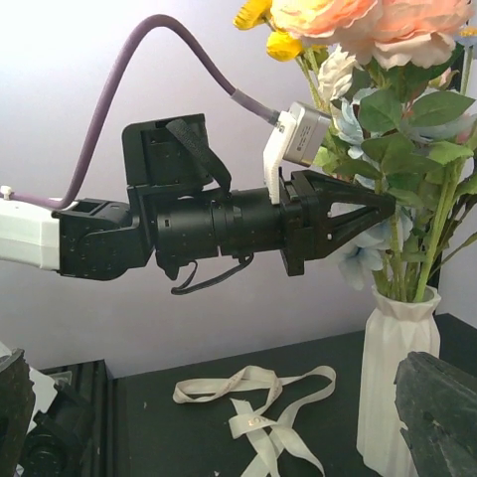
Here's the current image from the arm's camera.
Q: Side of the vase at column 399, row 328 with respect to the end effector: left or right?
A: I'd say right.
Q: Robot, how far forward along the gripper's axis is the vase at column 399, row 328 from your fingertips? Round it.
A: I'd say 27 centimeters.
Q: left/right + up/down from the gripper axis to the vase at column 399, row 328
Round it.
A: Move the gripper 21 centimeters to the right and 20 centimeters down.
